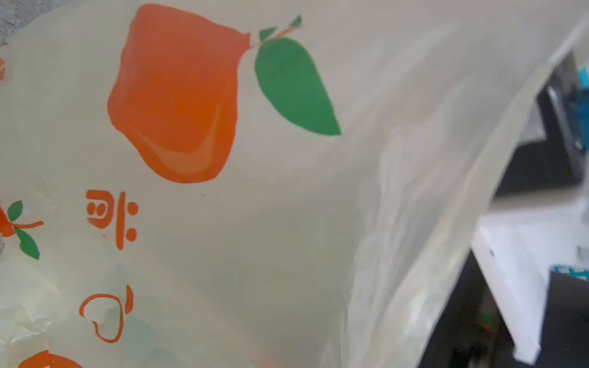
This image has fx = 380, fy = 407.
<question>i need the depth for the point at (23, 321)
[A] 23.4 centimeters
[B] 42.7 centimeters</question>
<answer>A</answer>
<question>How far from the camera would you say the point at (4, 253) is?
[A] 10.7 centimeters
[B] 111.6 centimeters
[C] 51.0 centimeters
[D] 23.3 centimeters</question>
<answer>D</answer>
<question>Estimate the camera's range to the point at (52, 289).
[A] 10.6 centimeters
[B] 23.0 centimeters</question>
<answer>B</answer>
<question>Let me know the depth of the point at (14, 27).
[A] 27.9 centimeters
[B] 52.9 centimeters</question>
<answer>A</answer>
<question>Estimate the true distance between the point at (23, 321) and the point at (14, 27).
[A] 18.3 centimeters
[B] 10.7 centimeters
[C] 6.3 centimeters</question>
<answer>A</answer>
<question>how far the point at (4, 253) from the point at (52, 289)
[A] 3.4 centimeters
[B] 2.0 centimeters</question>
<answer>A</answer>
